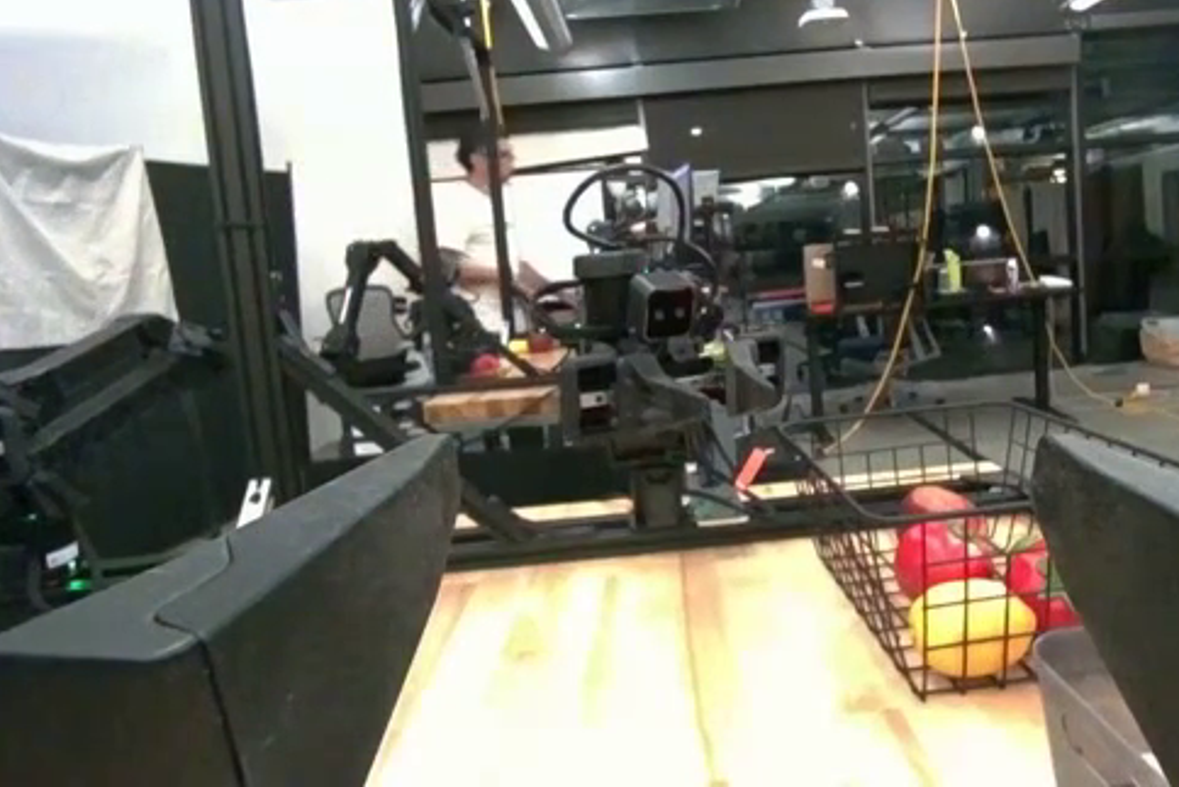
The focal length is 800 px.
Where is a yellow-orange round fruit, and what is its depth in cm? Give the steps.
Position in the image: (973, 620)
Edge pixels: (912, 629), (1034, 629)
Size in the image = 1034 - 912 = 122 px
Actual size ~ 7.3 cm
Distance = focal length * actual size / size in the image = 800 * 7.3 / 122 = 47.9 cm
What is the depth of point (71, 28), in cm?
313.5
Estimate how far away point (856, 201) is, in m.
4.675
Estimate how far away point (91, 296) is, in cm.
248.8
